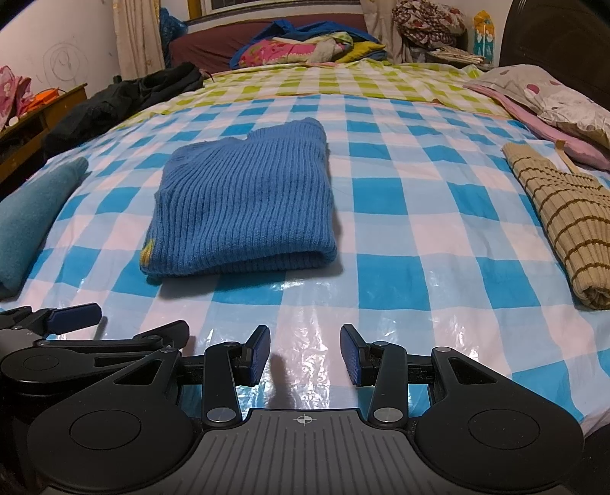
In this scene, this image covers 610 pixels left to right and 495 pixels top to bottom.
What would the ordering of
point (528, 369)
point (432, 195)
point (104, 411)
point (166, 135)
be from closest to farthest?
point (104, 411) → point (528, 369) → point (432, 195) → point (166, 135)

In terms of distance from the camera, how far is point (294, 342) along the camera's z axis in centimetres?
18.3

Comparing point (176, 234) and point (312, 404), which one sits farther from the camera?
point (176, 234)

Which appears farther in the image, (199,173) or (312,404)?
(199,173)

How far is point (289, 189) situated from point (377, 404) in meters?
0.191

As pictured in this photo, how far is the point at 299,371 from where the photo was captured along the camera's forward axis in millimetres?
169

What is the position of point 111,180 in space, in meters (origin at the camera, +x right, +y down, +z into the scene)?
(-0.311, -0.133, 0.368)

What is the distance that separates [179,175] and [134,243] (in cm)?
9.3

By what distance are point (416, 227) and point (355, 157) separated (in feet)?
0.478

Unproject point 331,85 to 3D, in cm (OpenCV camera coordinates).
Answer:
(7.4, -49.1, 67.6)

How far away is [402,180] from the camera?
0.993 feet

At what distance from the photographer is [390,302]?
0.656 ft

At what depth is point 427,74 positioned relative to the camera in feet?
2.836

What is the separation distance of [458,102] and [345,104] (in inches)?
14.31

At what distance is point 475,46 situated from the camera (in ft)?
3.990

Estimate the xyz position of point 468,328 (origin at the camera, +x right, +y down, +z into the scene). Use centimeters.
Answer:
(11.8, 4.7, 17.8)

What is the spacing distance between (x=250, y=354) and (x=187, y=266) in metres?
0.130

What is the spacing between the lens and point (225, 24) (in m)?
1.588

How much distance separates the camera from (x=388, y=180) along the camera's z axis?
0.304 m

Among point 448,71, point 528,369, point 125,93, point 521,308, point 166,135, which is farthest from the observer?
point 448,71

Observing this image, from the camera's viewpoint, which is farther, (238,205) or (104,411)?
(238,205)

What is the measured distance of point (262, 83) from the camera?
740 mm

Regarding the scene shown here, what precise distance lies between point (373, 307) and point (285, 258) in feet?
0.245
